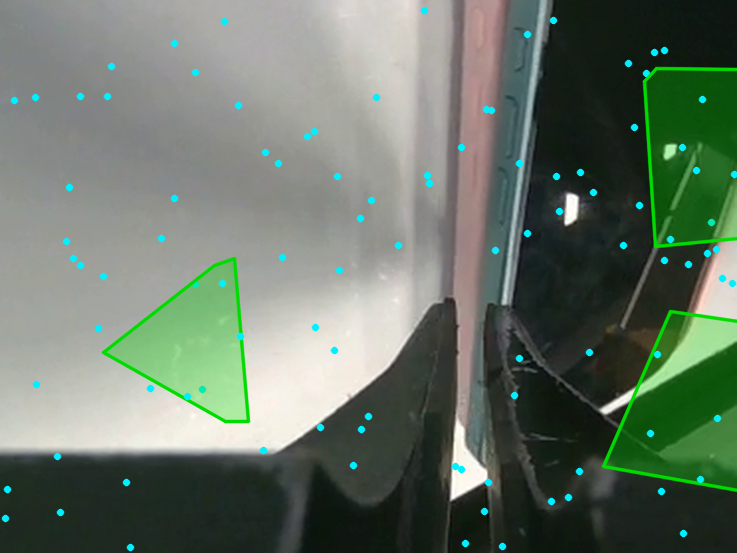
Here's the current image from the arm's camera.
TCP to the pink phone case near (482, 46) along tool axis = 1.1 inches.
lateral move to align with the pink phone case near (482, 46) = 0.1 inches to the right.
